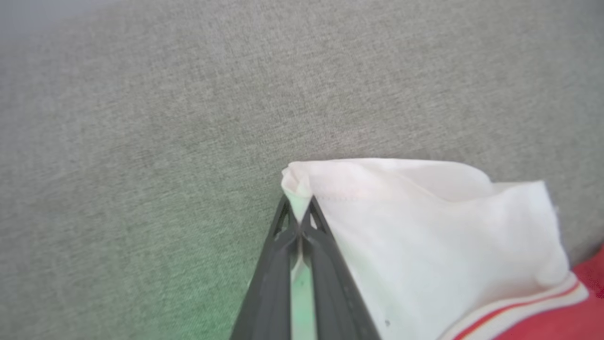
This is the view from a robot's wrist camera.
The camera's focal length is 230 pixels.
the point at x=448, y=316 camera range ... 11 cm.
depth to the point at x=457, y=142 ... 13 cm.
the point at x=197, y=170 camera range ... 12 cm.
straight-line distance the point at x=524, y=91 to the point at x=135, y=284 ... 24 cm.
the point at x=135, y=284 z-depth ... 11 cm.
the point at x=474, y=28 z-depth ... 13 cm.
